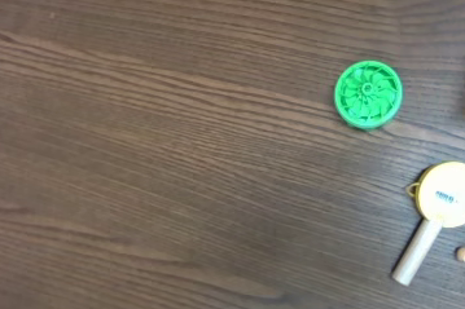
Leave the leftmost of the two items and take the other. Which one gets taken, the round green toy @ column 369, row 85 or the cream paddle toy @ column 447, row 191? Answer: the cream paddle toy
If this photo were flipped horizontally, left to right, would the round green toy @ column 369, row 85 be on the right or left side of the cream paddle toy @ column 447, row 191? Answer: right
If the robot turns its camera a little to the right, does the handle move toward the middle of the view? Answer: yes
